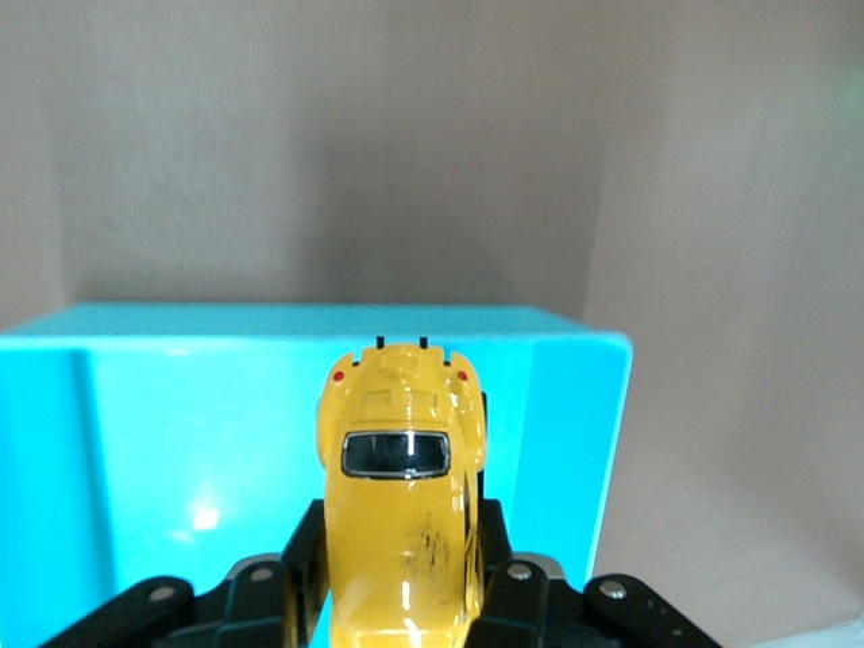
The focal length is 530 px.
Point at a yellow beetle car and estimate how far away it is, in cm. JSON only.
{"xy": [400, 408], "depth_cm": 13.3}
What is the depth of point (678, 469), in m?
0.471
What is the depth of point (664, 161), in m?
0.380
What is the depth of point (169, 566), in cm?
35.8
